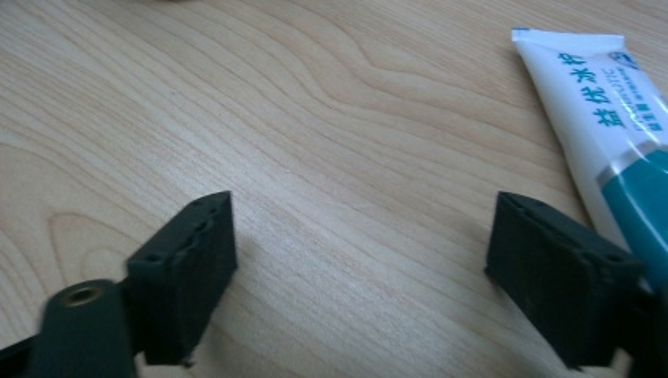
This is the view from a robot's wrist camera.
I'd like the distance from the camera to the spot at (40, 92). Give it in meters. Somewhere near 0.138 meters.
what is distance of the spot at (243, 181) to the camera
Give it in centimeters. 11.7 centimeters, roughly.
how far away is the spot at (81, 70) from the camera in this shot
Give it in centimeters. It's roughly 14.4 centimeters from the lens.
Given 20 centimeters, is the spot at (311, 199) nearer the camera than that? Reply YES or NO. YES
